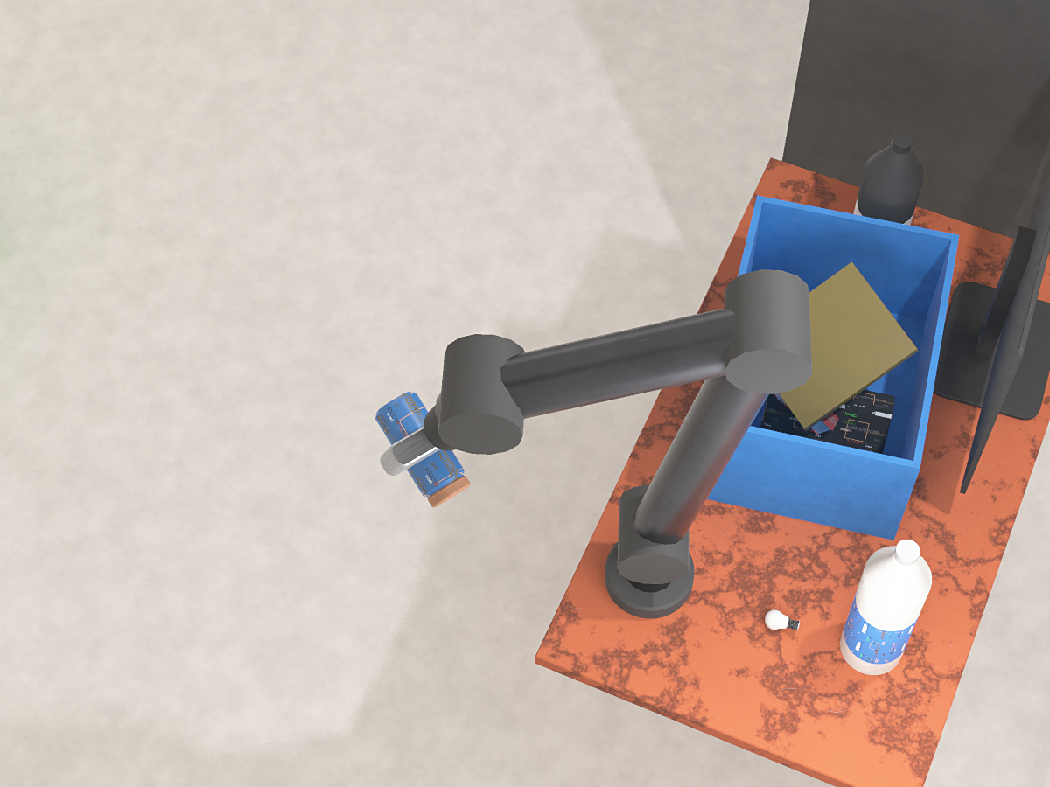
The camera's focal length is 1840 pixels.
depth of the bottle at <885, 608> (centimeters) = 238
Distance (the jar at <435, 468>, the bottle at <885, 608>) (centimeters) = 61
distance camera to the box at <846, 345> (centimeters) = 262
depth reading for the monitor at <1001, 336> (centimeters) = 273
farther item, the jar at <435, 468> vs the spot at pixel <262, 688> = spot at pixel <262, 688>
